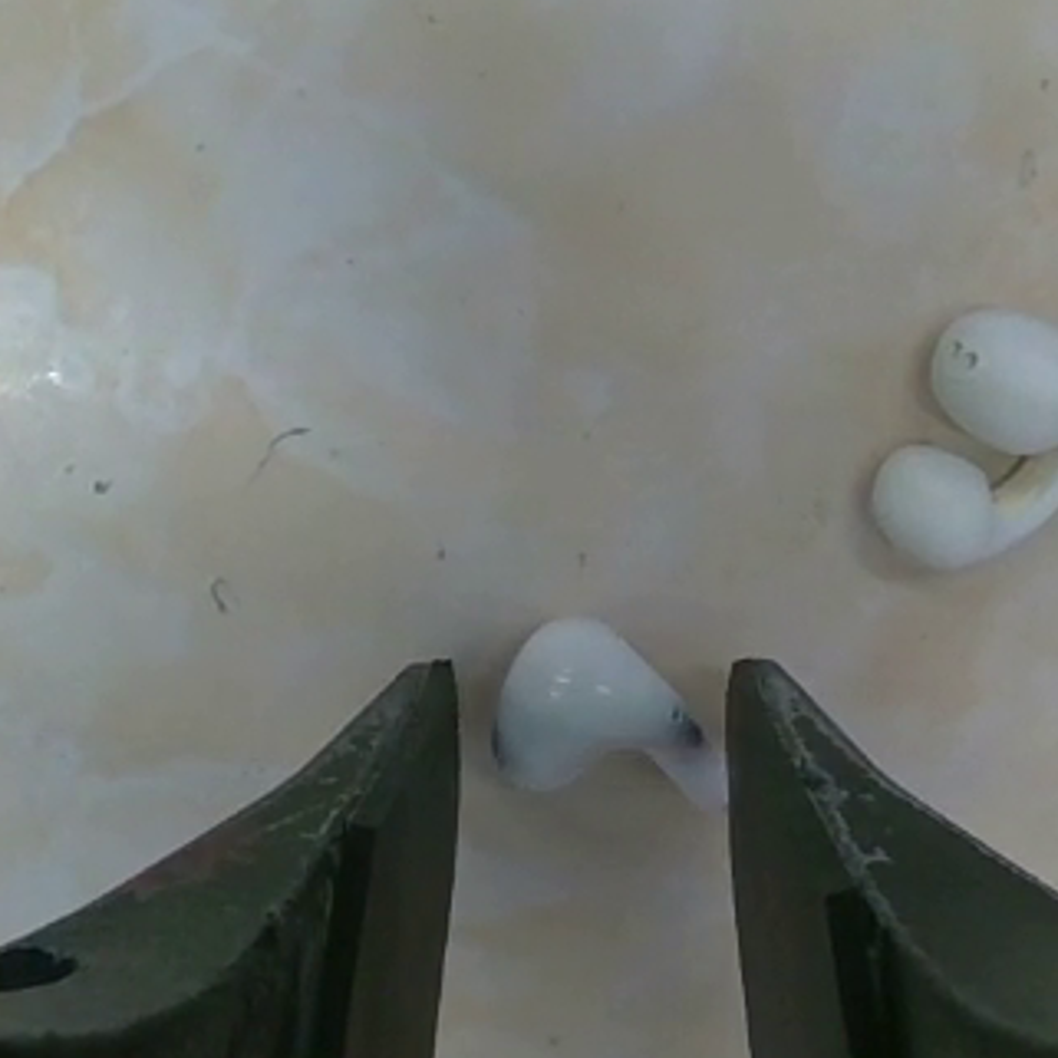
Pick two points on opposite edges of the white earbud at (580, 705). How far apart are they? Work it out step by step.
Real size ~ 2.1 cm
Edges: (503, 697), (693, 719)
Size in pixels = sqrt((693 - 503)**2 + (719 - 697)**2) = 191 px
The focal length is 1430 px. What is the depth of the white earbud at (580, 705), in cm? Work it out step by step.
Distance from the camera = focal length * real size / size in pixels = 1430 * 2.1 / 191 = 15.7 cm
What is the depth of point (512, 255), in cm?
13.7
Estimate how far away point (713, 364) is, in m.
0.145
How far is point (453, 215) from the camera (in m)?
0.135
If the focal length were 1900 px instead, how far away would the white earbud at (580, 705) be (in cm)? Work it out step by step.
Distance from the camera = focal length * real size / size in pixels = 1900 * 2.1 / 191 = 20.9 cm
